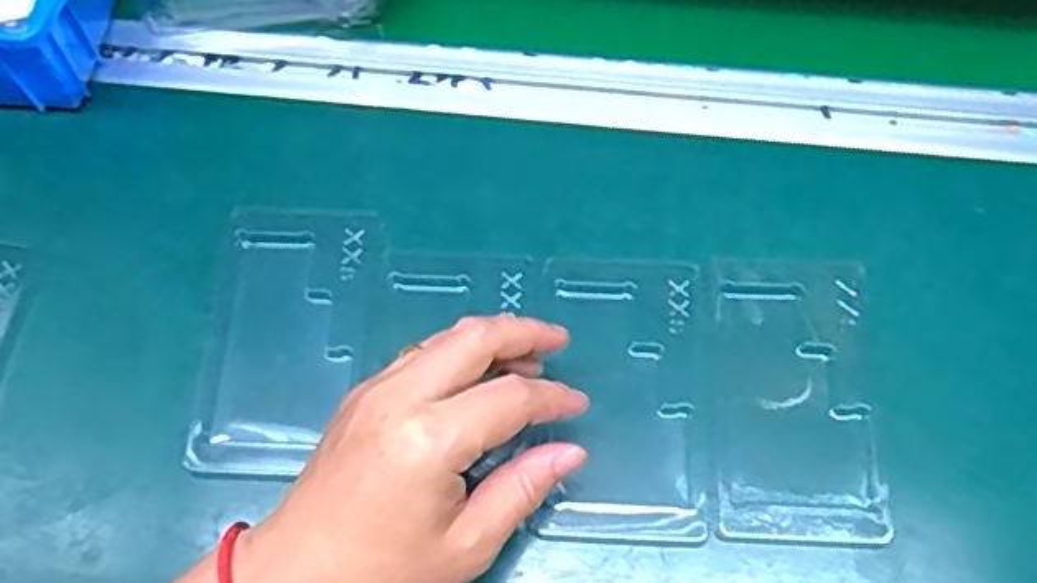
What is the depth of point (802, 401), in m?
0.408
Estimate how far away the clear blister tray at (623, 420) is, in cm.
41.3
